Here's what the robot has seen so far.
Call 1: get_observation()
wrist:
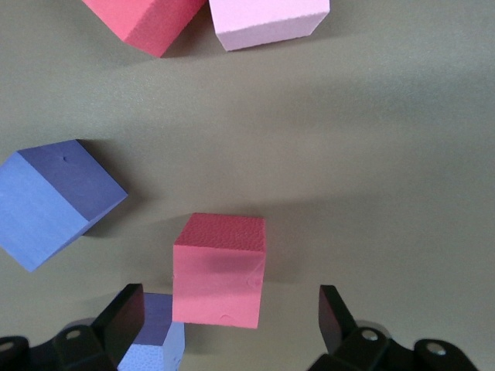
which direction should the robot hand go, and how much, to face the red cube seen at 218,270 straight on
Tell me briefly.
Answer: Shift 1.0 centimeters to the left and 0.7 centimeters up.
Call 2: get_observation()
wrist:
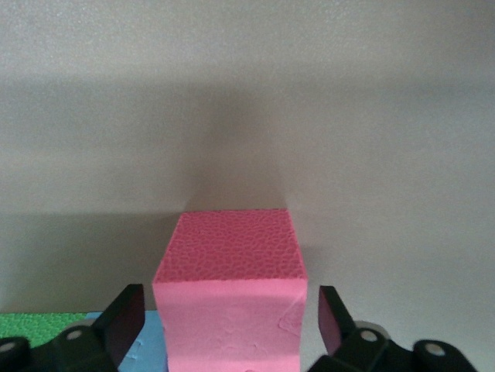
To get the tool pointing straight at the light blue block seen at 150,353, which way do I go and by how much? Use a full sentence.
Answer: The offset is 4.5 centimeters to the left and 2.9 centimeters down.
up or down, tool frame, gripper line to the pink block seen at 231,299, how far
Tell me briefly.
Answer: About 2.6 centimeters up.
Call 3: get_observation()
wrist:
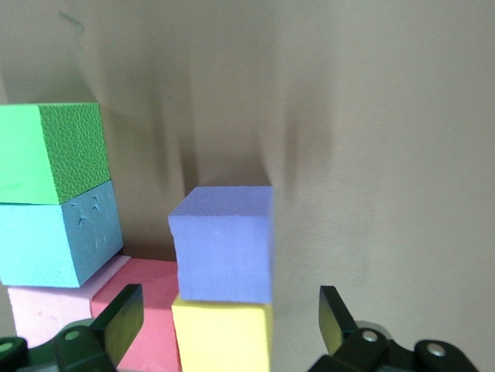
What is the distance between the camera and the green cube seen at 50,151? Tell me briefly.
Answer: 17.8 centimeters.
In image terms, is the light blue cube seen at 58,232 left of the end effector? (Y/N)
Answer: Y
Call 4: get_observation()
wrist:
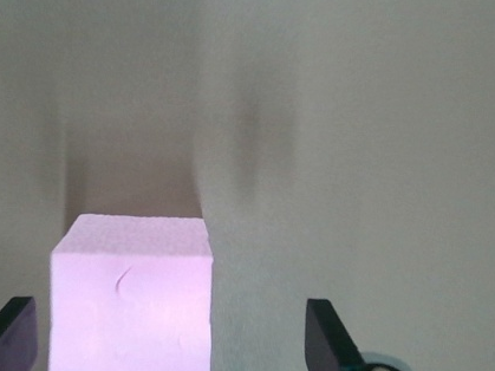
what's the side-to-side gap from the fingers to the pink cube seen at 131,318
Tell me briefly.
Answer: From here, 1.2 centimeters to the left.
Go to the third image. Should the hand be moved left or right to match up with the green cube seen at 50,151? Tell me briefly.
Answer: That's left.
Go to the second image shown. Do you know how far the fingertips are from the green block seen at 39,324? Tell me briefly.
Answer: 12.5 centimeters in a straight line.
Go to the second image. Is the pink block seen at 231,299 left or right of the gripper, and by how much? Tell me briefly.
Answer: 0.4 centimeters to the right.
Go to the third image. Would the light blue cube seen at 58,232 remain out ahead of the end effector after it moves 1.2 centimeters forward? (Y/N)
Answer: Y
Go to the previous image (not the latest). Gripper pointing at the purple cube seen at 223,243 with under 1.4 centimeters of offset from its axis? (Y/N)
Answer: N
